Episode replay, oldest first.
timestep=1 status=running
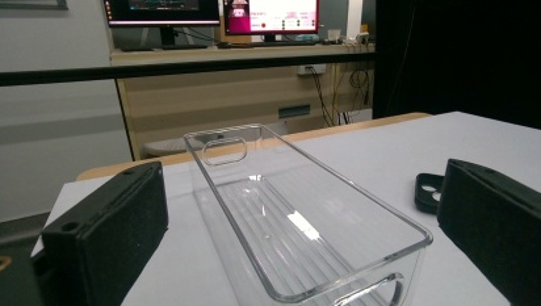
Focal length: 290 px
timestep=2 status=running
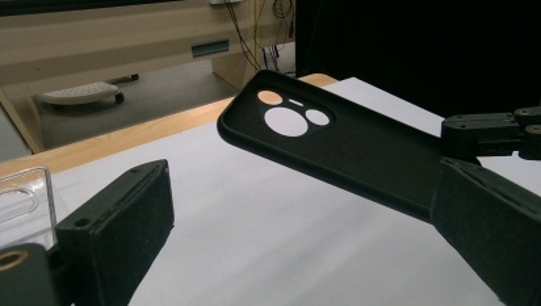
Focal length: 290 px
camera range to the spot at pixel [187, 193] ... 346 mm.
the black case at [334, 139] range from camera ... 175 mm.
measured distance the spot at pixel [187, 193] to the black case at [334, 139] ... 228 mm.
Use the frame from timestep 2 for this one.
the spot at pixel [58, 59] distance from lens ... 1168 mm.
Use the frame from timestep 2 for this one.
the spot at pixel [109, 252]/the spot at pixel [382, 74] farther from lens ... The spot at pixel [382, 74].
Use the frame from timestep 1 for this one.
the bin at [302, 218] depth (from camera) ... 295 mm.
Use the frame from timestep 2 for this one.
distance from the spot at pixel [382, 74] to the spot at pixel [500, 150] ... 1249 mm.
